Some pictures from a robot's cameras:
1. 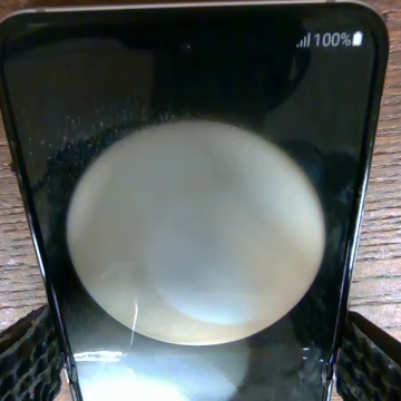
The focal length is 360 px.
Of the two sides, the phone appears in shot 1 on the right.
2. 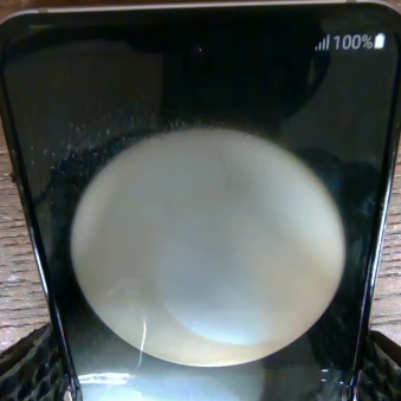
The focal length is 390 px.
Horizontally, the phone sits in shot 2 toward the right.
